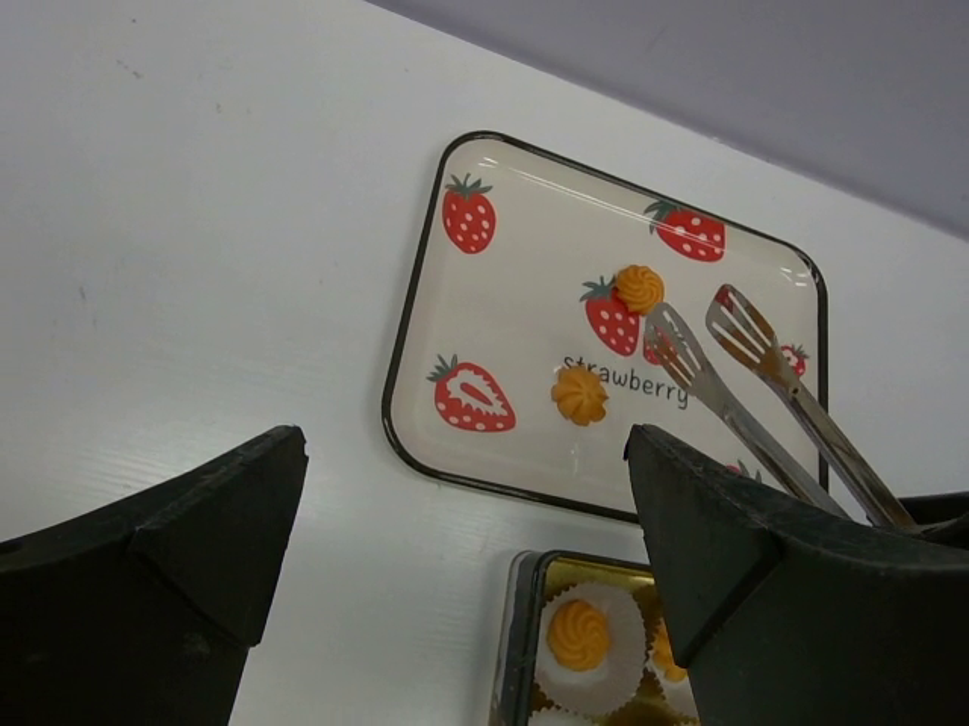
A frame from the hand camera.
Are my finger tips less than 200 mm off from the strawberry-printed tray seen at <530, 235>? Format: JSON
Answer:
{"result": false}
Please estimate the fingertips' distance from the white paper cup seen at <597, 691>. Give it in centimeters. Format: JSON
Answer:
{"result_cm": 29.3}
